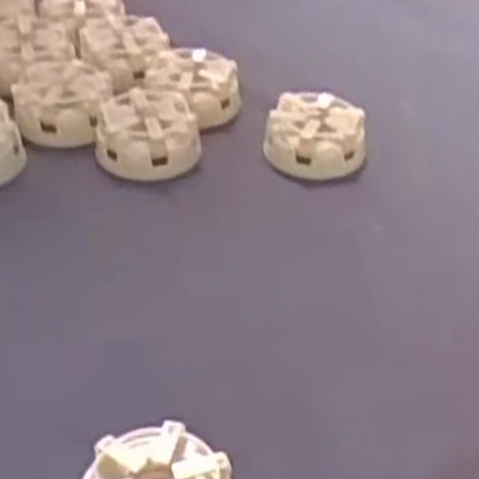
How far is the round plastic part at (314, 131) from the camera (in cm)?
66.5
